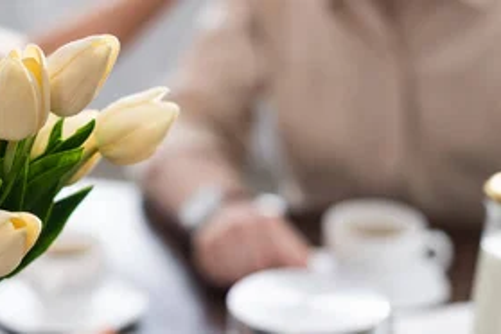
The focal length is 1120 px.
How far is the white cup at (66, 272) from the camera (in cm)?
109.2
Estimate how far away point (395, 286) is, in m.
1.146
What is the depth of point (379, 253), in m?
1.174
